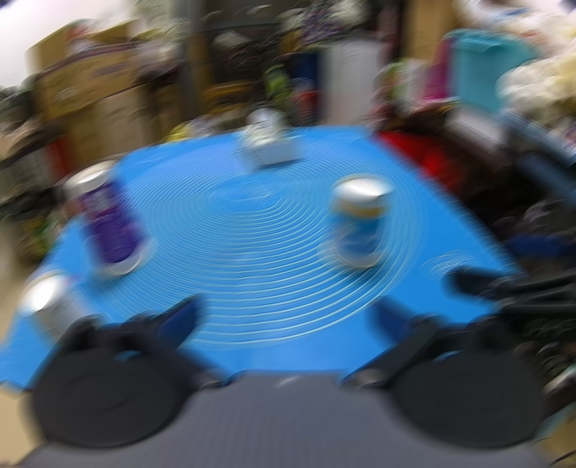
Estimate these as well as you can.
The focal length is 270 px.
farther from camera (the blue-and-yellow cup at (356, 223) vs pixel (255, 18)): pixel (255, 18)
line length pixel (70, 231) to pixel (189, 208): 23 centimeters
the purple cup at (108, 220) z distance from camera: 24 centimeters
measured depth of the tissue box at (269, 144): 47 centimeters
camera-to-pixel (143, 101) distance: 108 centimeters
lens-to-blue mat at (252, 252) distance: 31 centimeters
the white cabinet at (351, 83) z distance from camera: 136 centimeters
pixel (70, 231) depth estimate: 35 centimeters
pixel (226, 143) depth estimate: 62 centimeters
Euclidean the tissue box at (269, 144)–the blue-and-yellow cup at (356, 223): 28 centimeters
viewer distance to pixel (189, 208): 39 centimeters
